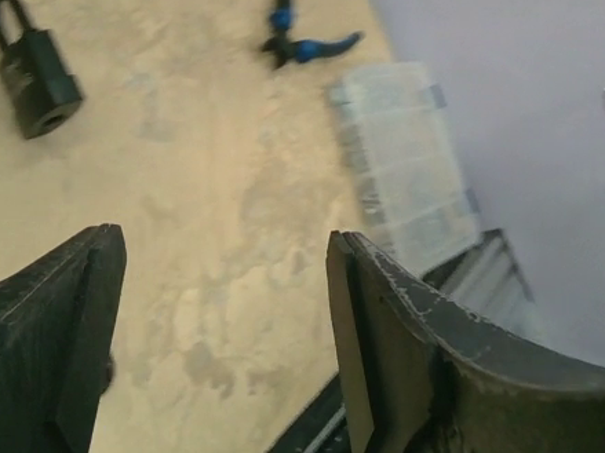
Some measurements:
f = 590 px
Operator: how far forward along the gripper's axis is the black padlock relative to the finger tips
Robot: 16.7 cm
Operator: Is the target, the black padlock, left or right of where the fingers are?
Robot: Left
